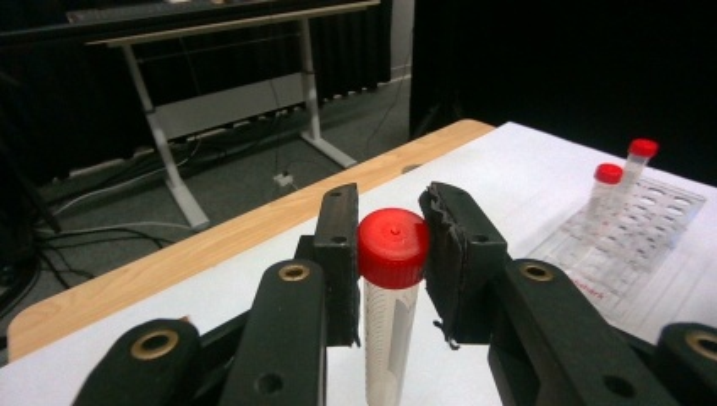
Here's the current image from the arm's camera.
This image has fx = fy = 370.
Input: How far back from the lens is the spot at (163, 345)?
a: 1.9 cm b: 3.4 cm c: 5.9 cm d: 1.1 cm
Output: c: 5.9 cm
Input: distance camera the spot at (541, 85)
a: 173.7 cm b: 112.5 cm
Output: b: 112.5 cm
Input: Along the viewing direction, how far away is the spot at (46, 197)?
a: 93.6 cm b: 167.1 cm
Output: b: 167.1 cm
